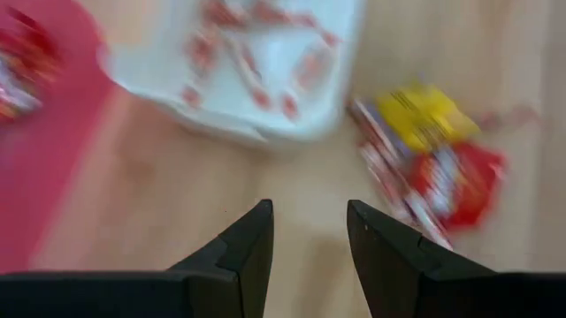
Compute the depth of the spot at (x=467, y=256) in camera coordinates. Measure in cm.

Roughly 23.2 cm from the viewpoint.

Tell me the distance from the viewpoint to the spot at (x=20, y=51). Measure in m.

The depth is 0.222 m.

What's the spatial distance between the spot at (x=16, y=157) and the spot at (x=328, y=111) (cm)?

My estimate is 25.0 cm.

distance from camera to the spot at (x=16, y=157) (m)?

It's about 0.227 m away.

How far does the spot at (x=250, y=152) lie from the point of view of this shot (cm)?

I'd estimate 24.0 cm.

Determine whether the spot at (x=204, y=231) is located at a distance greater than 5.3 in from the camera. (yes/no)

Yes

